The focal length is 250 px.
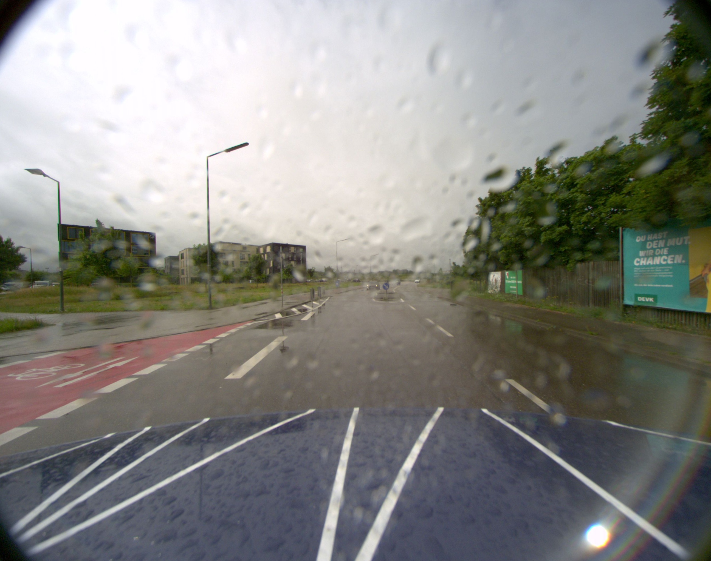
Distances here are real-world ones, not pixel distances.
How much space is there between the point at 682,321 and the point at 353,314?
34.0ft

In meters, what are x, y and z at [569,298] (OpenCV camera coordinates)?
(9.13, 0.68, 10.75)

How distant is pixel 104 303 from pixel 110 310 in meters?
7.26

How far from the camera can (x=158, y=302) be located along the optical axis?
19.6 metres

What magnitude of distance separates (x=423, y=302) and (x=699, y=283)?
1197 cm

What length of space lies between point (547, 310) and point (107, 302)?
30.1 meters

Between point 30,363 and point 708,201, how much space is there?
44.9ft

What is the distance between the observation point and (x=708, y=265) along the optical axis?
6065 mm

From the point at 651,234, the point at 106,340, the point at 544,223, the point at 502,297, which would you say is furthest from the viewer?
the point at 502,297

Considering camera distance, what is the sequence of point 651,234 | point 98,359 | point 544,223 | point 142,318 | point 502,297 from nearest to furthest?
point 98,359 < point 651,234 < point 142,318 < point 544,223 < point 502,297

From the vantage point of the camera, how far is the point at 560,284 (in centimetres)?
1140

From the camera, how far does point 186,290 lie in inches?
1266

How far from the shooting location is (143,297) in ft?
80.8

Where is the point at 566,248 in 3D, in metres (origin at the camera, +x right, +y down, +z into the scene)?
(8.89, -1.50, 10.61)

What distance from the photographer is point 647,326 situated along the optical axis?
286 inches

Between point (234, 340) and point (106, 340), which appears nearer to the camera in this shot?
point (234, 340)

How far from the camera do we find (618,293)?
8.45m

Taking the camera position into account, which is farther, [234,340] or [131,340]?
[131,340]

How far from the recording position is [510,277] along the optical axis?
1662 centimetres

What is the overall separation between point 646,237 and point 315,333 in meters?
10.4

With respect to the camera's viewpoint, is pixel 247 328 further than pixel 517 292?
No

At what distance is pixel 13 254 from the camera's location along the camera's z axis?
3783 cm

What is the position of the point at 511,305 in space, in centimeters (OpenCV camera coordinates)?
(847, 119, 1363)
